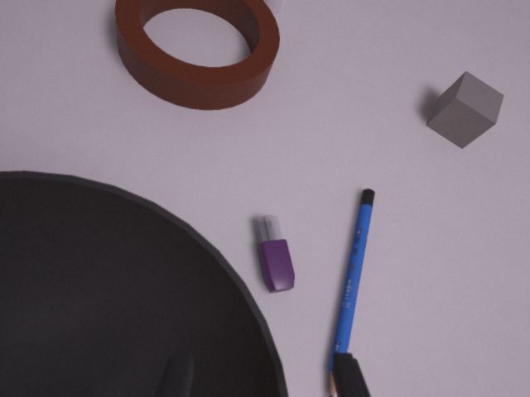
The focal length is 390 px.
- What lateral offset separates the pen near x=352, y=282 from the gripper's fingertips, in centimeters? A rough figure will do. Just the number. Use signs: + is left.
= -5
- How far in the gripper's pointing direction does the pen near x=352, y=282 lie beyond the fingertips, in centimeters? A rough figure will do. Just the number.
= 9
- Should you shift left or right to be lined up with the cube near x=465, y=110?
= right
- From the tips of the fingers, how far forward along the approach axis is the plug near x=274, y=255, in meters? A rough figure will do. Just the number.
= 0.09
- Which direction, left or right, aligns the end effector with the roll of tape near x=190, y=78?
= left
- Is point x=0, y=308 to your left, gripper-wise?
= Yes
